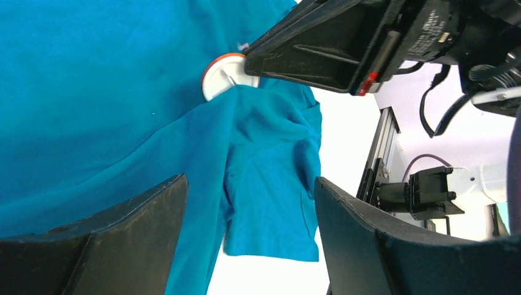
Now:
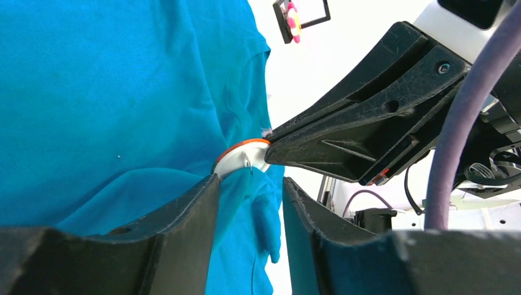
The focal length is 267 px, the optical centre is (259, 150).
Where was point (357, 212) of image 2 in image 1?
[411, 176]
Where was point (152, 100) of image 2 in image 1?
[178, 67]
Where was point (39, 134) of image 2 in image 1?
[91, 94]
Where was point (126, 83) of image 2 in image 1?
[154, 54]
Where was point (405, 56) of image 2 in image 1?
out of view
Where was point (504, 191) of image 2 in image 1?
out of view
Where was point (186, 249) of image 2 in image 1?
on the gripper
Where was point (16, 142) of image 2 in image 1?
[76, 99]
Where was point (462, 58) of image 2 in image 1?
out of view
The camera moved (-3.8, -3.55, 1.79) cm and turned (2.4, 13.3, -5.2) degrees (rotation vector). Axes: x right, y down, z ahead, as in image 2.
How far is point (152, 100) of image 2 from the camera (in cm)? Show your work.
Match in image 1: (178, 67)
Lens distortion: small
Corrected for the turn = (178, 67) rotated by (-2.4, -13.3, 5.2) degrees = (114, 61)
Disparity in y = 61 - 100 = -39 px
Pixels from centre = 61 - 150 = -89 px
Depth = (focal length · move down - pixels from centre · move ahead) / disparity = (267 · (-3.55) - (-89) · 1.79) / (-39) = (-947.85 - (-159.31)) / (-39) = -788.54 / (-39) = 20.2 cm
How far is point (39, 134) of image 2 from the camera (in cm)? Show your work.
Match in image 1: (91, 94)
Lens distortion: small
Corrected for the turn = (91, 94) rotated by (-2.4, -13.3, 5.2) degrees = (-3, 75)
Disparity in y = 75 - 134 = -59 px
Pixels from centre = 75 - 150 = -75 px
Depth = (focal length · move down - pixels from centre · move ahead) / disparity = (267 · (-3.55) - (-75) · 1.79) / (-59) = (-947.85 - (-134.25)) / (-59) = -813.6 / (-59) = 13.8 cm
